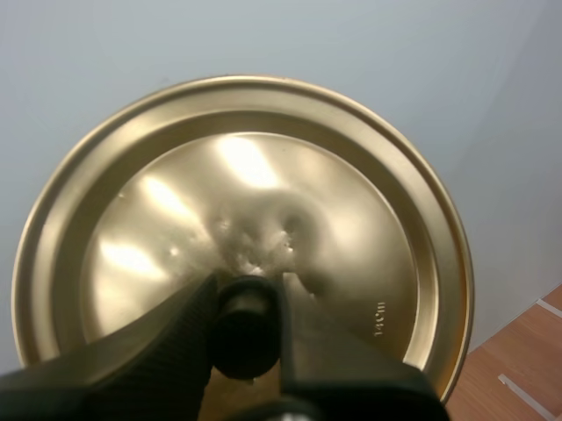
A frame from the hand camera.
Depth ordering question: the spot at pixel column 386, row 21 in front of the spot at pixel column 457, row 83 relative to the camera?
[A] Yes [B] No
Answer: [A] Yes
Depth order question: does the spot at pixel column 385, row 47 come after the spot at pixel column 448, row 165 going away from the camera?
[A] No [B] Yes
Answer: [A] No
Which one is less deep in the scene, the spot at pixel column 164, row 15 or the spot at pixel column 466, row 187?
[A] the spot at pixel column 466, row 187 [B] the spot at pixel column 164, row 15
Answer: [B] the spot at pixel column 164, row 15
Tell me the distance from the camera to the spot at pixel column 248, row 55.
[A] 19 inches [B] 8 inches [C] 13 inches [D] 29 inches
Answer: [C] 13 inches
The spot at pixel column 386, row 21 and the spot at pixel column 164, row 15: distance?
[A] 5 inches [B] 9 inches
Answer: [B] 9 inches
